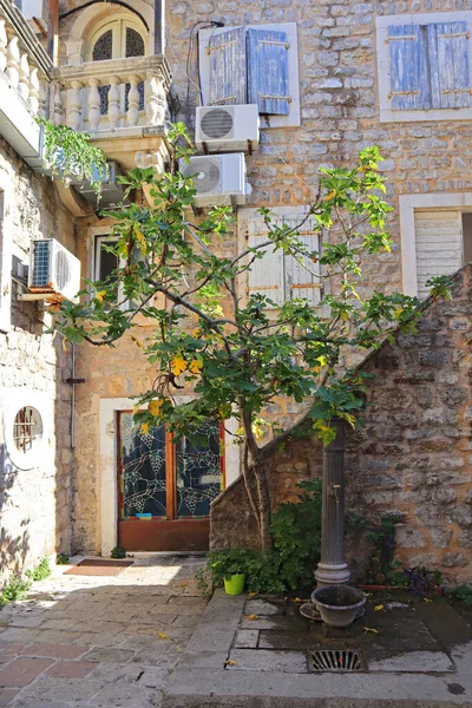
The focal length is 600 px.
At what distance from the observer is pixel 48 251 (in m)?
6.12

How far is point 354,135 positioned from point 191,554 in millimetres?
5494

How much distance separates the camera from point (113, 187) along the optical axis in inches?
276

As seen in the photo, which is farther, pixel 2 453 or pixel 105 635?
pixel 2 453

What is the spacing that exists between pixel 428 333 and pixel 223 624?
2.92 m

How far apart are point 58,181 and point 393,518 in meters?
5.17

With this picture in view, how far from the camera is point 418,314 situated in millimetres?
4871

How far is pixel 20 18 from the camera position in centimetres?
579

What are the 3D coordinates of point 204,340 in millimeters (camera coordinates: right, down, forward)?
(-220, -96, 4223)

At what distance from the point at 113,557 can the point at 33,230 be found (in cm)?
385

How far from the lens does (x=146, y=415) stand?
443 centimetres

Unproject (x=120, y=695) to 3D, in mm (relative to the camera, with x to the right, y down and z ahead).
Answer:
(-688, 2042, 3582)

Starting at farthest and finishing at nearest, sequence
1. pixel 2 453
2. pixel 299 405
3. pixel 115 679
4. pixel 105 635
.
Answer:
pixel 299 405 → pixel 2 453 → pixel 105 635 → pixel 115 679

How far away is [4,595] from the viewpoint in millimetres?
5418

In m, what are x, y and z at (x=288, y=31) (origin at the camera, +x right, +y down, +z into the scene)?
(0.68, -4.16, 7.73)

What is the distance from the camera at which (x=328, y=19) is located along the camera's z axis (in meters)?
7.70

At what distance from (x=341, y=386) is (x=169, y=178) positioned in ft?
6.73

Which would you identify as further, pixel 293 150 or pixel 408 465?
pixel 293 150

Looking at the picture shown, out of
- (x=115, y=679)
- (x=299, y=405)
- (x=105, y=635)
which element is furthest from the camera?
(x=299, y=405)

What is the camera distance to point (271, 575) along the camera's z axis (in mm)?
4984

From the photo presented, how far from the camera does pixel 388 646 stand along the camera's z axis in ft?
12.7

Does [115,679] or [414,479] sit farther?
[414,479]

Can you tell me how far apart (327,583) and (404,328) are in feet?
6.93
